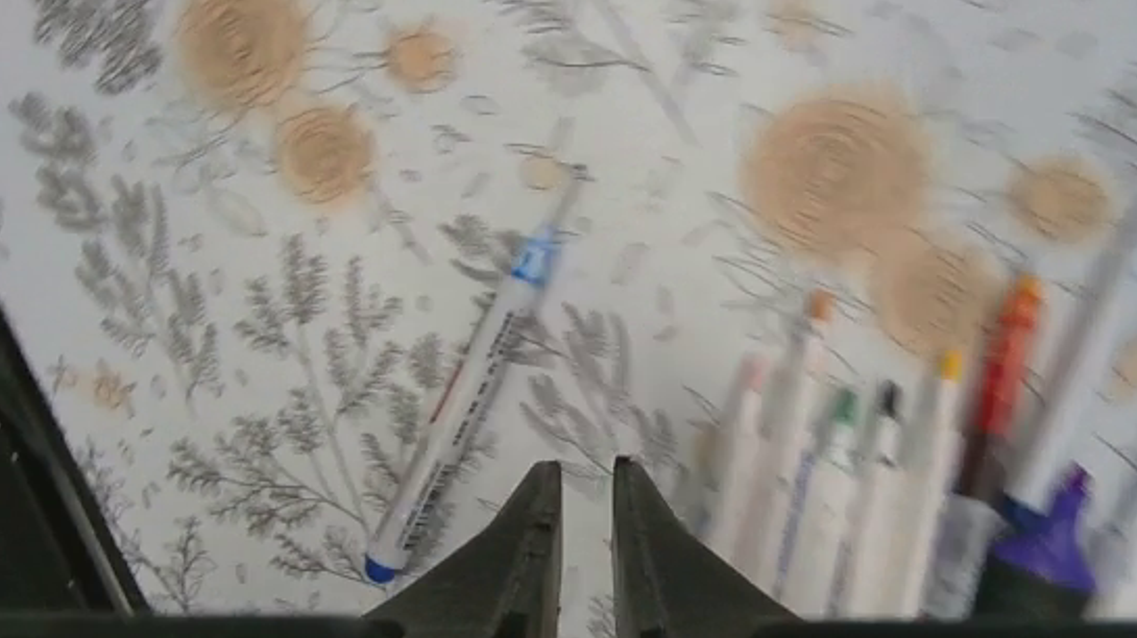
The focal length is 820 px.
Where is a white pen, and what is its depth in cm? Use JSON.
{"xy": [472, 388], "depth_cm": 22.9}
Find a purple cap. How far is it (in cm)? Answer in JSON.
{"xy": [1046, 545], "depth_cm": 19.6}
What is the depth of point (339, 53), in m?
0.230
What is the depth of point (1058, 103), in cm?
20.3
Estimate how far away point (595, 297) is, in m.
0.222
